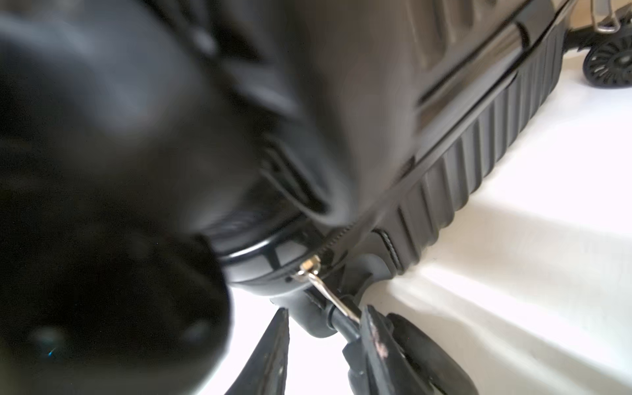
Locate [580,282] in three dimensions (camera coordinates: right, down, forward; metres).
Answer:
(0.142, 0.045, 0.119)

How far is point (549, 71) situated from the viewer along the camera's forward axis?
0.205 metres

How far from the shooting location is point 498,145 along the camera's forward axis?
7.15 inches

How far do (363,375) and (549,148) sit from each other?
0.745ft

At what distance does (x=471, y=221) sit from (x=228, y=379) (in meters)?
0.234

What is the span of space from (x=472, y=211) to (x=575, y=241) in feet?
0.183

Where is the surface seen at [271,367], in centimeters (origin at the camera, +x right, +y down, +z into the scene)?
(-1.5, 5.1, 7.0)

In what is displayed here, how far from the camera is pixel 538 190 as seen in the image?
0.528 feet

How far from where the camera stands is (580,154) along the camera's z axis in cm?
16.4

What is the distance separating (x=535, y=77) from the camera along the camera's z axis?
18.7 centimetres

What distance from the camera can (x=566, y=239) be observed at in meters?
0.132

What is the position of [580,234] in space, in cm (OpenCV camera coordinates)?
(15.5, 2.2, 13.0)

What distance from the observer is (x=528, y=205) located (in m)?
0.157

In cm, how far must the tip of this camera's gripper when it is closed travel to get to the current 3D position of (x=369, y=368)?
3.4

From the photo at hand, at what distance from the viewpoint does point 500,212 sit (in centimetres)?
16.4

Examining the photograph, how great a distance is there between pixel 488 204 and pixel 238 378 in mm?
195

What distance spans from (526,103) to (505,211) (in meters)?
0.099

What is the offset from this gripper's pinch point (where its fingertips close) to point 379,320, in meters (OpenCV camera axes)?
(0.021, -0.009, -0.016)

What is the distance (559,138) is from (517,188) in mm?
63

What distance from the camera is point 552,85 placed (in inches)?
8.61
